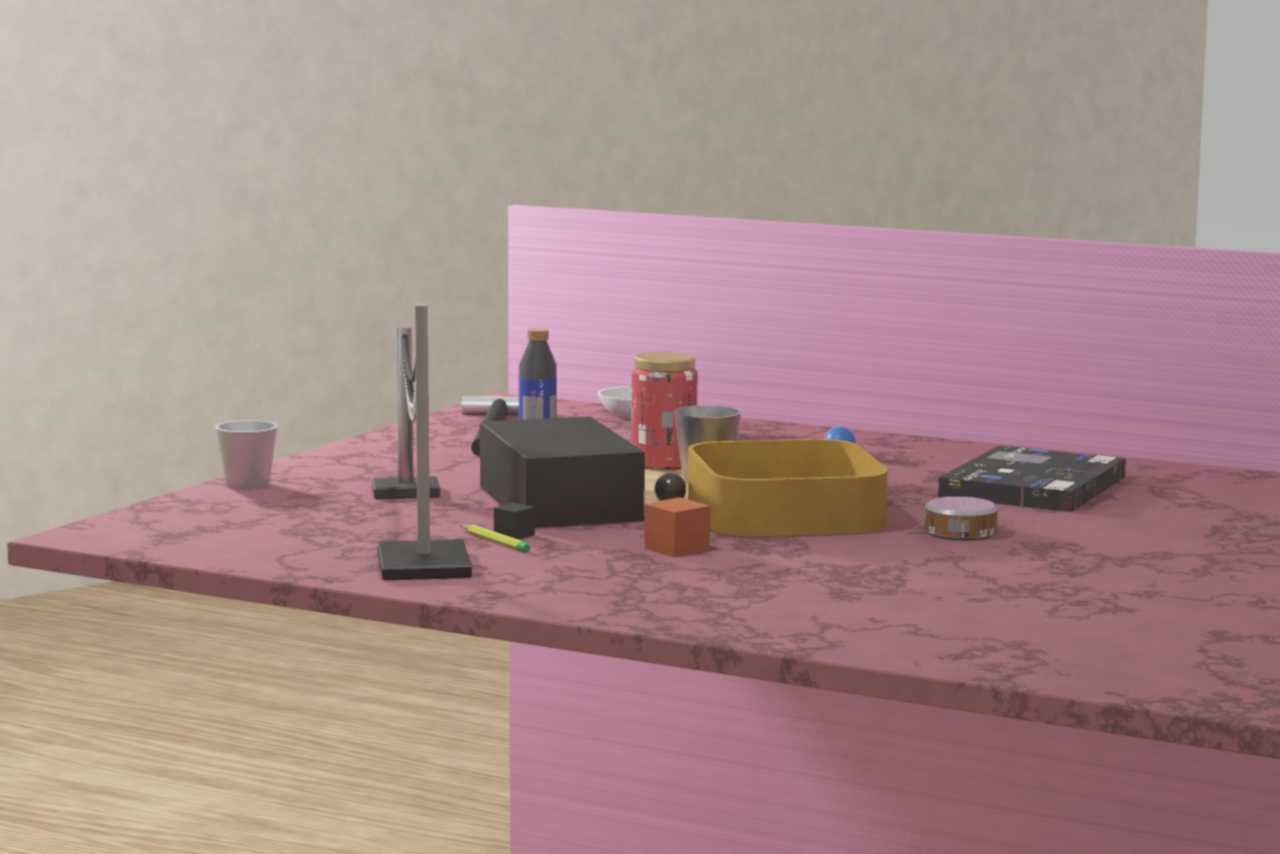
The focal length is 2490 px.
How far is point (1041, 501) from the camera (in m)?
3.05
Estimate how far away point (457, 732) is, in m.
4.74
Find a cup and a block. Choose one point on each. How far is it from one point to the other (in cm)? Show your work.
Cup: at (247, 453), depth ≈ 310.9 cm
Block: at (677, 527), depth ≈ 279.5 cm
Difference across the image ≈ 53.7 cm
Depth difference = 310.9 - 279.5 = 31.4 cm
Total distance = sqrt(difference across the image^2 + depth difference^2) = sqrt(53.7^2 + 31.4^2) = 62.2 cm
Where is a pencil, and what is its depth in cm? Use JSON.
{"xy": [497, 538], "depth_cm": 285.1}
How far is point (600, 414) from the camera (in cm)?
364.0
